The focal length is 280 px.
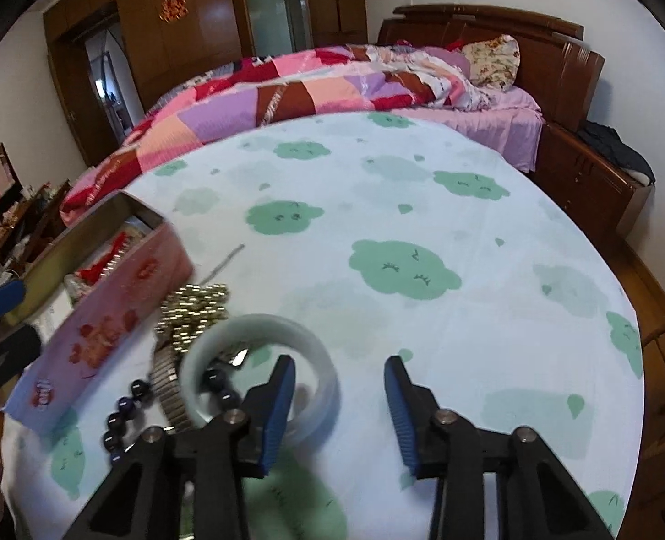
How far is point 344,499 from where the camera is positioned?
8.9 cm

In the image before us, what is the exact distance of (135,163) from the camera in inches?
25.62

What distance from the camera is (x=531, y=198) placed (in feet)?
0.67

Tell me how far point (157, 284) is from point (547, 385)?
0.25 m

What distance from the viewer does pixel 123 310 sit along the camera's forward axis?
149 millimetres

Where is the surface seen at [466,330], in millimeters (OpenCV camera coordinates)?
(73, 32, 137)

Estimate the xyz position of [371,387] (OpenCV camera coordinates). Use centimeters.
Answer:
(1.8, 5.6, 12.5)

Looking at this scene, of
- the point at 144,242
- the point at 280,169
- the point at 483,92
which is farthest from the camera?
the point at 483,92

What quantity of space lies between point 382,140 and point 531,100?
1303 millimetres

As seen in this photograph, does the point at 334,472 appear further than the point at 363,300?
No

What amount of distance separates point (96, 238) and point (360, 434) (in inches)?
12.33

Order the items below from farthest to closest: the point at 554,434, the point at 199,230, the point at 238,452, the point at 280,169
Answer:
the point at 280,169 > the point at 199,230 > the point at 554,434 > the point at 238,452

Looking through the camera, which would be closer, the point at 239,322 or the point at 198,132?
the point at 239,322

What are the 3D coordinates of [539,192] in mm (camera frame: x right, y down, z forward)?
(199, -80, 210)

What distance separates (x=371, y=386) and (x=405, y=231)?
0.11 m

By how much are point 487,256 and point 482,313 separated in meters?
0.05

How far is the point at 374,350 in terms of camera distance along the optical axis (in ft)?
0.45

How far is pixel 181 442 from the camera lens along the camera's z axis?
0.06 meters

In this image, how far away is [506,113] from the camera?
0.88 meters

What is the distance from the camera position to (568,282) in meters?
0.14

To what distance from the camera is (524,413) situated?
0.10m

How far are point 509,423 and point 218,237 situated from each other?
0.23 m

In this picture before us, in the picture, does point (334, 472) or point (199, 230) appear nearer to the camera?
point (334, 472)
